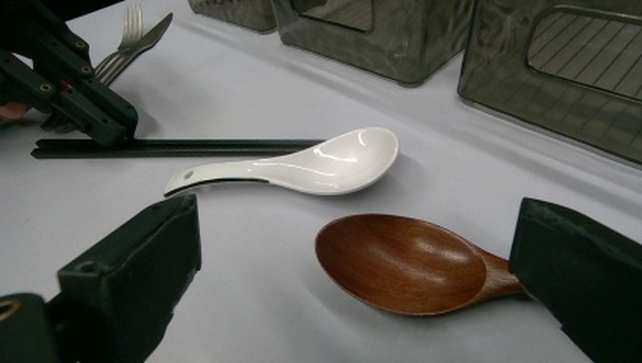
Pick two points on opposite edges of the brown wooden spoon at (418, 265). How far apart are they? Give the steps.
Actual size ≈ 3.7 cm
Edge pixels: (409, 314), (427, 223)
Size in the image = √((427 - 409)² + (314 - 223)²) = 93 px
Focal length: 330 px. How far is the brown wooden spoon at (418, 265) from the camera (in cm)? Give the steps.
Depth = focal length × actual size / size in the image = 330 × 3.7 / 93 = 13.1 cm
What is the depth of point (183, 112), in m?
0.250
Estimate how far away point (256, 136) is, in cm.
21.4
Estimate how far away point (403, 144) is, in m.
0.188
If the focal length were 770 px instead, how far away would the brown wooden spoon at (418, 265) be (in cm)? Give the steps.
Depth = focal length × actual size / size in the image = 770 × 3.7 / 93 = 30.6 cm
